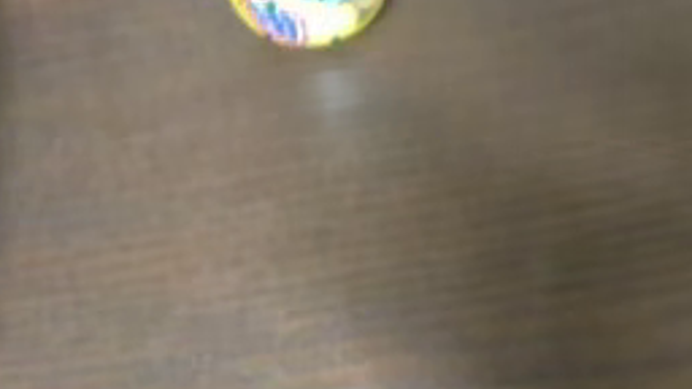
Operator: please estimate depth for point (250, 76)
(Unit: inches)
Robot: 12.3in
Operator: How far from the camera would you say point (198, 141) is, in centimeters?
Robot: 30.8cm
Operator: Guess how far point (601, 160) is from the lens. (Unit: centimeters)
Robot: 28.1cm
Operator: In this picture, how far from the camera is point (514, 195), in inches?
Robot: 11.1in
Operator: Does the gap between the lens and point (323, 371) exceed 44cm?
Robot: no
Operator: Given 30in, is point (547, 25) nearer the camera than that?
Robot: yes
